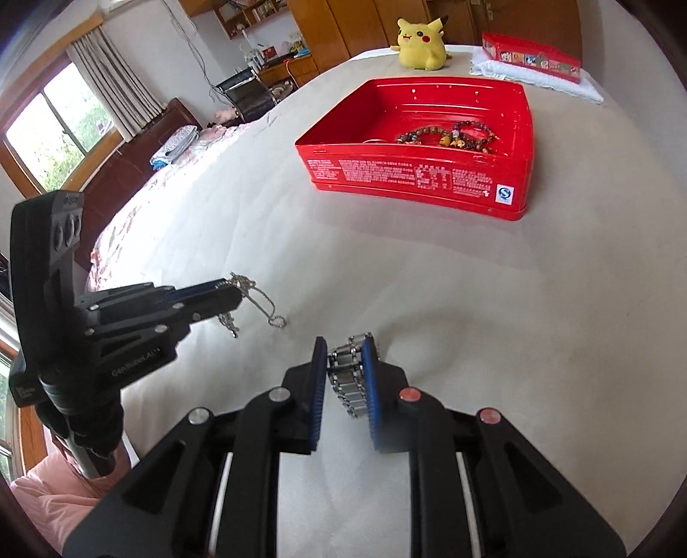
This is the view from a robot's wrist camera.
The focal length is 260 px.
distance from the wristwatch near (350, 378) to the point at (185, 172)?
2.032 metres
how far apart the point at (566, 221) and the point at (338, 123)
0.308 metres
From the camera, how far is the wristwatch near (350, 378)?
0.116 metres
0.04 metres — is the point at (293, 401) closer than that to the camera?
no
quick q: the point at (338, 123) farther from cam than the point at (185, 172)?
no
Quick one: depth of the point at (566, 221)?
0.184 metres
Guess how far the point at (354, 294) is from the lens.
0.221 metres
How far apart are the point at (354, 294) and the point at (383, 294) in real space, point to point?
0.024 metres
